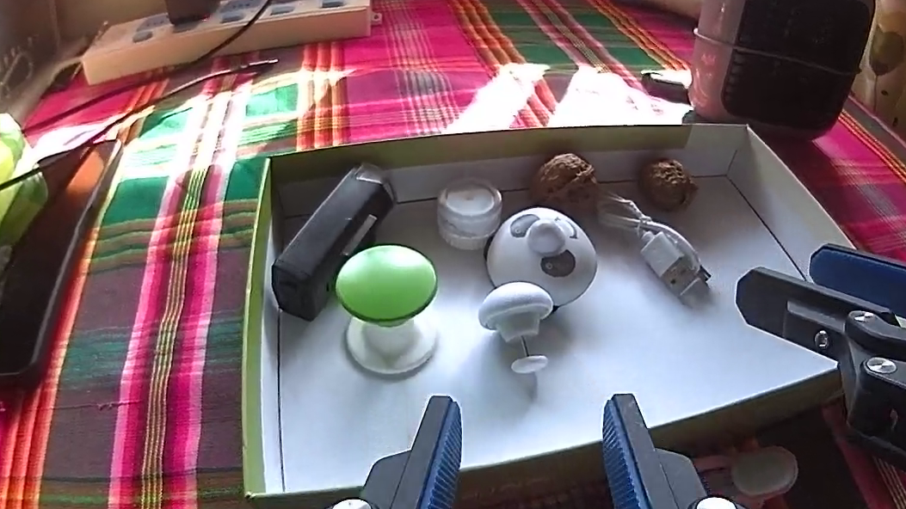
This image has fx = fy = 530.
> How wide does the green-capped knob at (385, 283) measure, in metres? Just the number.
0.033
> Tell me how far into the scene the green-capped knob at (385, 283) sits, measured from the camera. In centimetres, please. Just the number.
16.3
